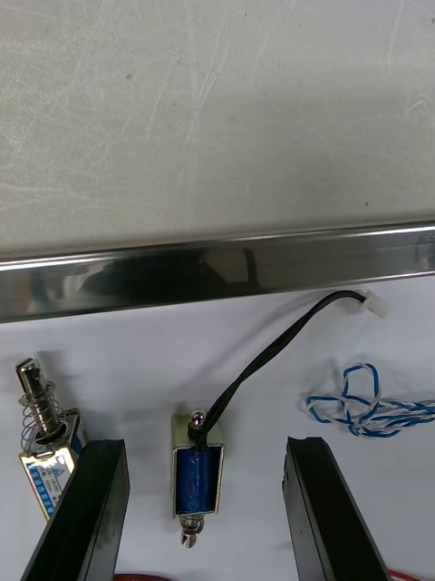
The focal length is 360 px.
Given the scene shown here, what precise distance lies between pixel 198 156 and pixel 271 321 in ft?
0.172

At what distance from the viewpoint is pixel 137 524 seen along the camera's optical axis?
5.02 inches

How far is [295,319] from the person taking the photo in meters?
0.110

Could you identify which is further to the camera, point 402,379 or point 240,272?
point 402,379

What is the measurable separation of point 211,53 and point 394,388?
4.81 inches

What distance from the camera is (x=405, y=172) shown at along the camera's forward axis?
0.103 meters

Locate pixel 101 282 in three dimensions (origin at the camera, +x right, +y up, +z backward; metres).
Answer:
(-0.029, 0.000, -0.094)

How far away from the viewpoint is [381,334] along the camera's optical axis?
0.389ft

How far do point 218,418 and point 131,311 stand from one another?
0.158 feet

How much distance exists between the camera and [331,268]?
105 millimetres

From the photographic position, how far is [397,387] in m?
0.127

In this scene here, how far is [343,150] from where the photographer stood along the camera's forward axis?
97 millimetres

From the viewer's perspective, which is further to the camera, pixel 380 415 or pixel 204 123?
pixel 380 415

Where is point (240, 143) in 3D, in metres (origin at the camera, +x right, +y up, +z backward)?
(0.008, 0.036, -0.092)

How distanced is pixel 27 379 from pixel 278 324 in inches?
2.83

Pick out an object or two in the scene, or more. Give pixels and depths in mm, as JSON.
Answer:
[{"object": "metal tray", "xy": [218, 272], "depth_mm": 99}]

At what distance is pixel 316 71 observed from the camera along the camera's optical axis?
0.090m
